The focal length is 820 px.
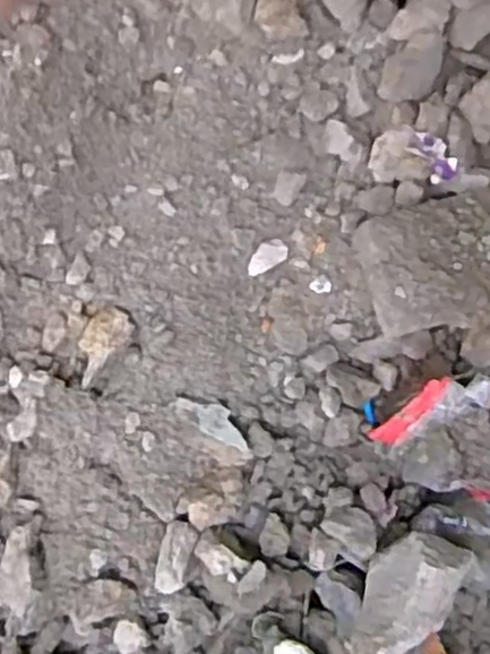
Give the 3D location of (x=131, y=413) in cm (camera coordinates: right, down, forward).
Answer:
(-9.3, 7.1, 67.4)

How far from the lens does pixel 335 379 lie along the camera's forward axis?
0.70 m

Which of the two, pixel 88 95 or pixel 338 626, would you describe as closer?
pixel 338 626

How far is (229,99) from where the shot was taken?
2.450 ft

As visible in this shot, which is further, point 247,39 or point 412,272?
point 247,39

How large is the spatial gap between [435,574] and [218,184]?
36.8 cm

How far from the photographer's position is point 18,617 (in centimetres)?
67.3

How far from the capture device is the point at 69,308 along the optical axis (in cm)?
68.5

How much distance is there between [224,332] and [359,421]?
0.14 m

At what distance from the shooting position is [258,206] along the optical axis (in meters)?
0.72

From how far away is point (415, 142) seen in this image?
0.69 meters

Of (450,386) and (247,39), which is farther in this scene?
(247,39)

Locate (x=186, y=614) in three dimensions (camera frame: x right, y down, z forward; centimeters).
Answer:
(-4.7, 23.2, 66.2)

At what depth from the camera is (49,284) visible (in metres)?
0.68

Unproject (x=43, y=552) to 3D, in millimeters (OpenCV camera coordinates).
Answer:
(-166, 186, 676)

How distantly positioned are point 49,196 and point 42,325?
0.11 meters

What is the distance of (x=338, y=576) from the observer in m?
0.65

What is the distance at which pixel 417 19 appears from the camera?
28.77 inches

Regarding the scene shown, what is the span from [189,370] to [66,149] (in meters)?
0.21

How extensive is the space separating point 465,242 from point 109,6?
0.38 m

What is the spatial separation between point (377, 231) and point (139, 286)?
0.20m
